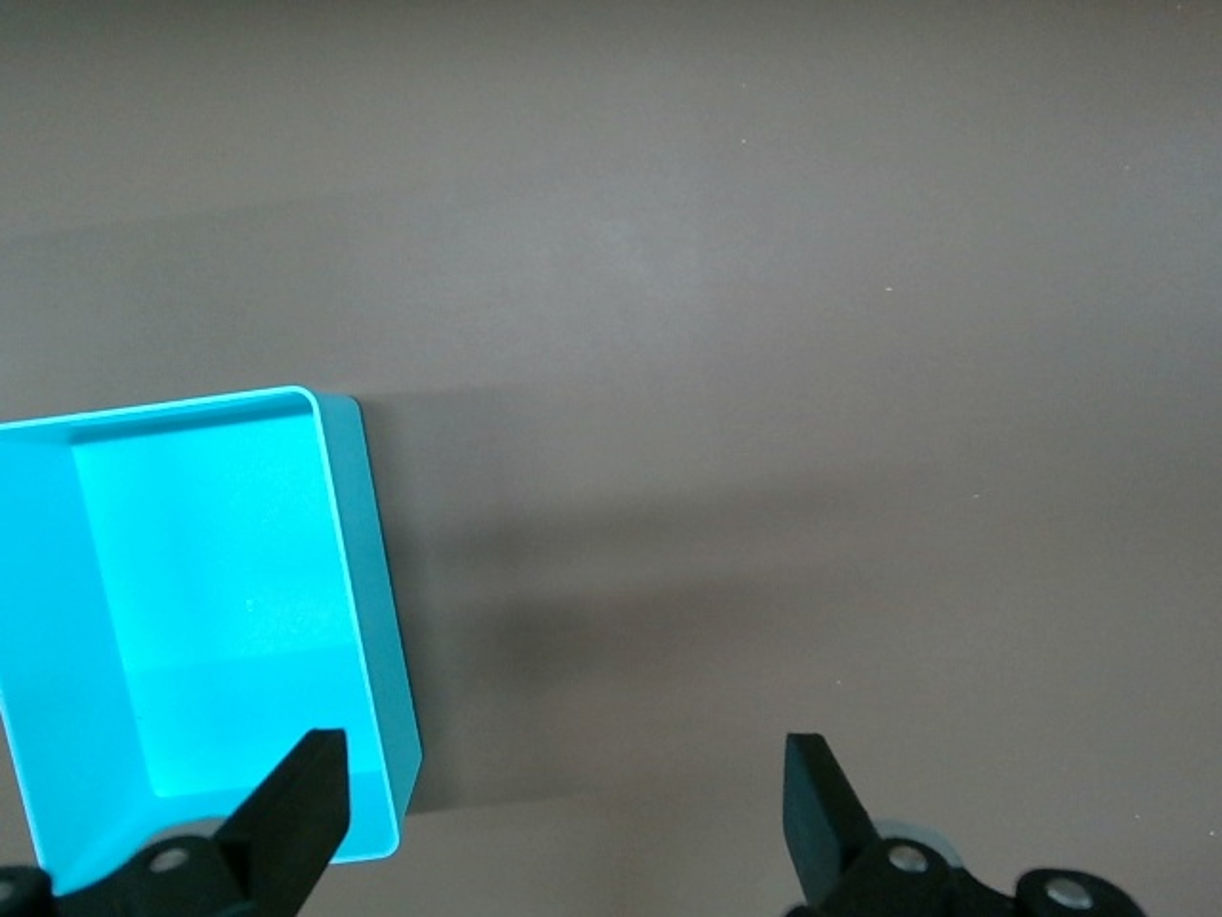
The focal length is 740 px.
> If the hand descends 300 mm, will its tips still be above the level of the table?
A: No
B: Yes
B
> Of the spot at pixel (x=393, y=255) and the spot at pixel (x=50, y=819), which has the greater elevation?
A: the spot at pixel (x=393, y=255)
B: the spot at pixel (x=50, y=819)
B
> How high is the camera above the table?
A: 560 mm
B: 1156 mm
A
